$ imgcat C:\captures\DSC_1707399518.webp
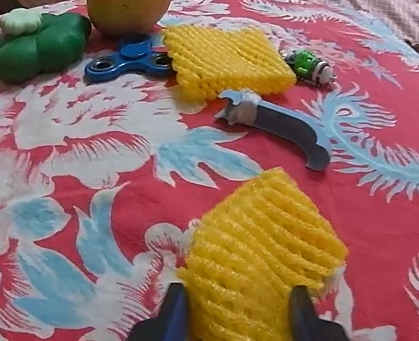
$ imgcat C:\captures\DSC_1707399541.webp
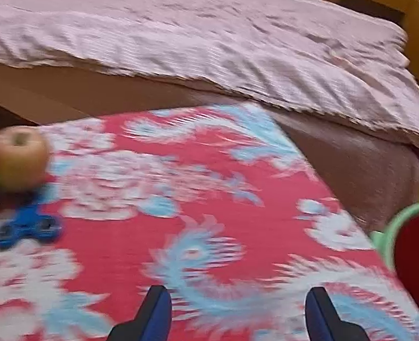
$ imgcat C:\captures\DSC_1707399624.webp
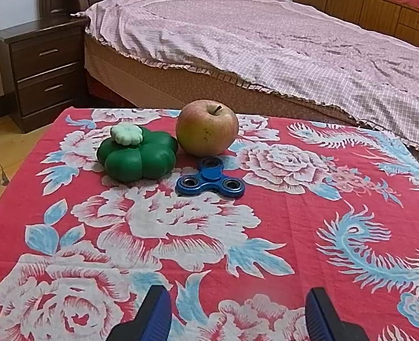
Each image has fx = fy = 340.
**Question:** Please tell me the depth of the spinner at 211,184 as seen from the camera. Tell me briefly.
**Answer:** The camera is 359 millimetres from the spinner at 211,184.

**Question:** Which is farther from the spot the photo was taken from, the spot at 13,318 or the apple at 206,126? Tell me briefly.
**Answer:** My answer is the apple at 206,126.

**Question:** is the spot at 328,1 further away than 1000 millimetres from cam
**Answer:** yes

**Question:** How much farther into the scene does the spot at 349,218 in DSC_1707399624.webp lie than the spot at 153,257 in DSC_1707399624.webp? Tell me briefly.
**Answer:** That's about 56 millimetres.

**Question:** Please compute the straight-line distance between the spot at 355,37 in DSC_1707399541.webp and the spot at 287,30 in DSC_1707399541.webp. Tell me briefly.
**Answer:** Best guess: 330 millimetres.

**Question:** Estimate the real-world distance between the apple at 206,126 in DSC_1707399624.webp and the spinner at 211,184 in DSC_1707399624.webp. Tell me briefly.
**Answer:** 66 millimetres or so.

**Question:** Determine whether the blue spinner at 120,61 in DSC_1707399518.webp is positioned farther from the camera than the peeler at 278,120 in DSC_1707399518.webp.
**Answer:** yes

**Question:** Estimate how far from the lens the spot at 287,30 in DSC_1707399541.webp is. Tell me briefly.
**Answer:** 1154 millimetres or so.

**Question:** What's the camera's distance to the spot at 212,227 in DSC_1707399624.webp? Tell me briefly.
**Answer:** 315 millimetres.

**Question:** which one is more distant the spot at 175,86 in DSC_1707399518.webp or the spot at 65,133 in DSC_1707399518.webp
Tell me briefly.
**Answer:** Probably the spot at 175,86 in DSC_1707399518.webp.

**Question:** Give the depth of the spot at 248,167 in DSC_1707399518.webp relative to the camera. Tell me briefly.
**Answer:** 182 millimetres.

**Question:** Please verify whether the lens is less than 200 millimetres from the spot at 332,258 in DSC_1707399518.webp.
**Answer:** yes

